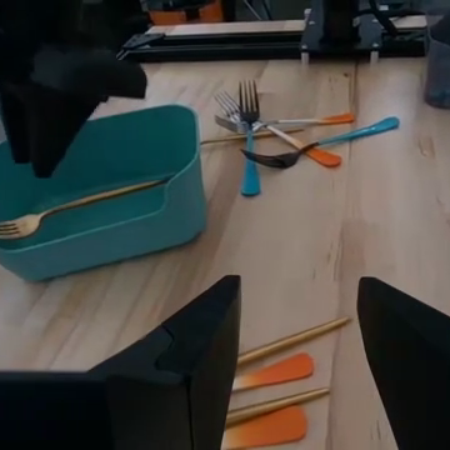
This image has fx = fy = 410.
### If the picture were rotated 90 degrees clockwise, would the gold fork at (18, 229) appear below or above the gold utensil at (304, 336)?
Above.

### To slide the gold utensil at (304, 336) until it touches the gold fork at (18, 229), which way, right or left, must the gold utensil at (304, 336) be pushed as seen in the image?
Left.

